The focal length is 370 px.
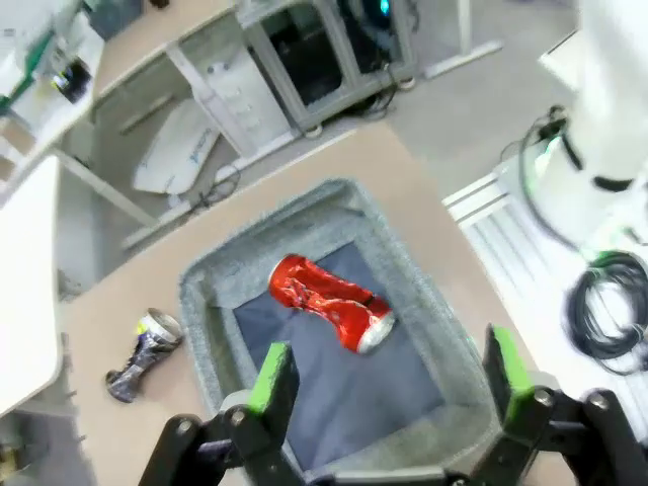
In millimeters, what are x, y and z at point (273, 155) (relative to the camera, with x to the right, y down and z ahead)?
(-232, -423, 1617)

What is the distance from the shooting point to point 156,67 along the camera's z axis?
7.709ft

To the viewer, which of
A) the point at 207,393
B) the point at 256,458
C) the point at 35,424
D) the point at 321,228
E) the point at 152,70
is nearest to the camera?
the point at 256,458

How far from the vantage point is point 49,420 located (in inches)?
59.61

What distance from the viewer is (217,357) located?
0.35m

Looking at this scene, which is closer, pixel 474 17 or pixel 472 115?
pixel 472 115

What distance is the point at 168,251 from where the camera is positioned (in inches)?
19.61

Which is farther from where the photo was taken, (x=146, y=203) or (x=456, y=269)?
(x=146, y=203)

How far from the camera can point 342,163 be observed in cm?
46.6

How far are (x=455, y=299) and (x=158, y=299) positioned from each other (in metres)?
0.38

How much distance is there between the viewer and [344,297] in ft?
1.15

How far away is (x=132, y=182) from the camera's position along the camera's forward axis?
1.85 meters

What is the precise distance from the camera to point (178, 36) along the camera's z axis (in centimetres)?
99.5

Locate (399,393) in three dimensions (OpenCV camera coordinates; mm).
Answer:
(73, 141, 335)

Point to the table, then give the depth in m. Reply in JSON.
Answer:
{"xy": [97, 309], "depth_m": 0.500}

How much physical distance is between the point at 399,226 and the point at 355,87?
48.62 inches

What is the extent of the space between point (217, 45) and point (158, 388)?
57.60 inches

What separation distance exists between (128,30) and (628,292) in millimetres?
1790

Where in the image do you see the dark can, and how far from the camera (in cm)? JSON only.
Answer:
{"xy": [142, 355], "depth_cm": 39.4}
